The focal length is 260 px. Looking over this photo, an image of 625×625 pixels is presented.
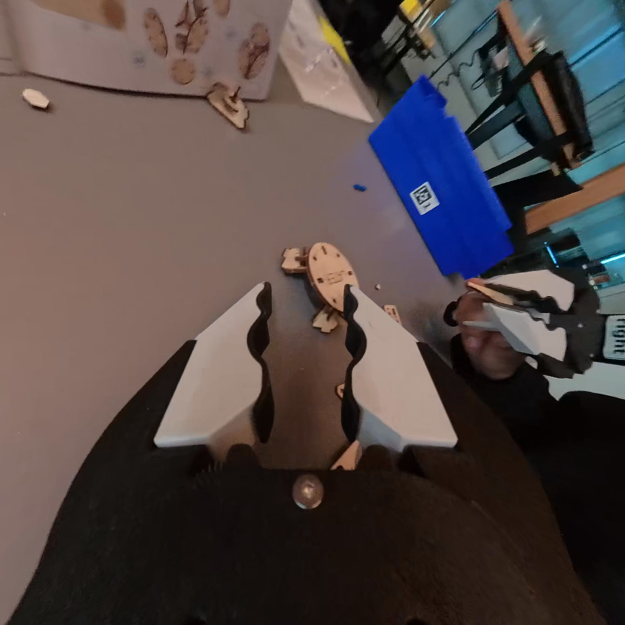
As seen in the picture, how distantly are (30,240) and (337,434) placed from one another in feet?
0.611

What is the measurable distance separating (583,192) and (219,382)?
300.4cm

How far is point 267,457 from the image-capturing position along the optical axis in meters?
0.140

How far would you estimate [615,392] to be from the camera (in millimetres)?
2050

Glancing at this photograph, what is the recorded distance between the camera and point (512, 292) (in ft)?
0.606

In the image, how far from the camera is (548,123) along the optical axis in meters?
1.165

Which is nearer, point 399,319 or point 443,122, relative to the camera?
point 399,319

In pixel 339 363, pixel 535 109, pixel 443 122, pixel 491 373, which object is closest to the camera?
pixel 339 363

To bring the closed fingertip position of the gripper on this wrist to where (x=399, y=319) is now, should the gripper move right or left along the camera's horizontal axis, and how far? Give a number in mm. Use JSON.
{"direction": "right", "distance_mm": 95}

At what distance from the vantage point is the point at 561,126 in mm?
1141

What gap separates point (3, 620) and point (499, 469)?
0.139 metres

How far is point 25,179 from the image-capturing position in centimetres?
11.1

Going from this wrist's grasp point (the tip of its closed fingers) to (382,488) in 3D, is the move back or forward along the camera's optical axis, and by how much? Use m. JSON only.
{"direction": "back", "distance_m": 0.102}

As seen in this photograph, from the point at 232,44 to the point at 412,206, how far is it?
0.333 metres

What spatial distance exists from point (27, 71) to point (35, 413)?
0.517 ft

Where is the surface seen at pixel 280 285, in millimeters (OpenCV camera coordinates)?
(-23, -19, 189)

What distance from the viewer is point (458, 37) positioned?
182.91 inches

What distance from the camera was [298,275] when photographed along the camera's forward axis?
8.10 inches

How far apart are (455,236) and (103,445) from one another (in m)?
0.474

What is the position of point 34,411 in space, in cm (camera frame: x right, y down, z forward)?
(-9.6, 3.4, 9.0)

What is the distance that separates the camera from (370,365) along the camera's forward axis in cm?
8.4

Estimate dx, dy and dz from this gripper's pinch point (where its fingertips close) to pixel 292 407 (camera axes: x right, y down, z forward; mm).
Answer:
(-12, 73, 9)

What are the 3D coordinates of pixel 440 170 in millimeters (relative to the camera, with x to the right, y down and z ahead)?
(188, -209, 386)

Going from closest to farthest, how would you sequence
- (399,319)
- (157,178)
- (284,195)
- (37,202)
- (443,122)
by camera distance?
(37,202) < (157,178) < (284,195) < (399,319) < (443,122)

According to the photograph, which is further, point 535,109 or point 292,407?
point 535,109

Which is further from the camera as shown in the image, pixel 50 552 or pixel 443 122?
pixel 443 122

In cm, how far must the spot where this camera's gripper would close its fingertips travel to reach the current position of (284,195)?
11.9
